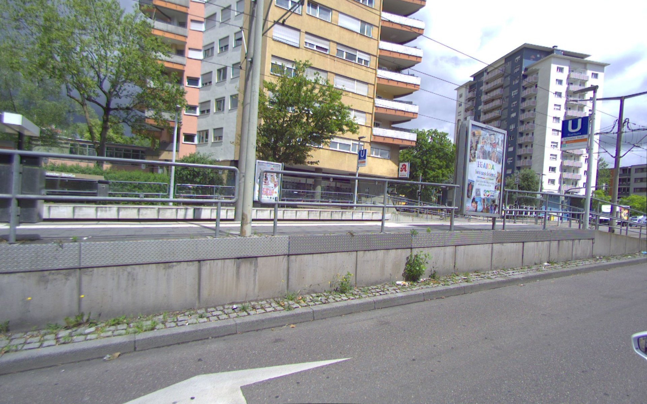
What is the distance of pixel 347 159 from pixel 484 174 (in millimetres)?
24971

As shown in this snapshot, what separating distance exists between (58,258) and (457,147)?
6594 millimetres

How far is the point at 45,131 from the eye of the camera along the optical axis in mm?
29738

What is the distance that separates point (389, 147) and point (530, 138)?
62840mm

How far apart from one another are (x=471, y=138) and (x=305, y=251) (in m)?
4.30

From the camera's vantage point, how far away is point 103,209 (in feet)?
35.9

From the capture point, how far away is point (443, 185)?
651cm

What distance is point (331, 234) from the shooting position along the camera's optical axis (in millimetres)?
5059

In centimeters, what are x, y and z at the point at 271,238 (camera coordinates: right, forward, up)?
(-74, 456, -45)

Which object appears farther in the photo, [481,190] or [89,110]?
[89,110]

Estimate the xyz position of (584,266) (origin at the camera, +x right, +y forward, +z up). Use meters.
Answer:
(6.46, 8.30, -1.48)

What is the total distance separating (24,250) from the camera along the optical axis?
325 cm

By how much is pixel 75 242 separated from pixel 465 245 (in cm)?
639

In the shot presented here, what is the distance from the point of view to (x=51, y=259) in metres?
3.36

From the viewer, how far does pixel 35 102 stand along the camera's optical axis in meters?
27.7

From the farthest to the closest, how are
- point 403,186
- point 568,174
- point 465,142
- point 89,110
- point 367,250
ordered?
point 568,174 → point 403,186 → point 89,110 → point 465,142 → point 367,250

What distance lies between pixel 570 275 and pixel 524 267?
3.19 feet

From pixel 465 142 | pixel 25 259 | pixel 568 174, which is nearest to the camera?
pixel 25 259

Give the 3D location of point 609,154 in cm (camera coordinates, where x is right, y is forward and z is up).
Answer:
(2073, 2424, 350)

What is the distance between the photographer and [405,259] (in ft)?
19.3

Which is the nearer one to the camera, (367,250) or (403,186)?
(367,250)

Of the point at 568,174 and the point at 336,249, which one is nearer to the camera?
the point at 336,249

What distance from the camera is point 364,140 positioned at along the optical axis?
1285 inches
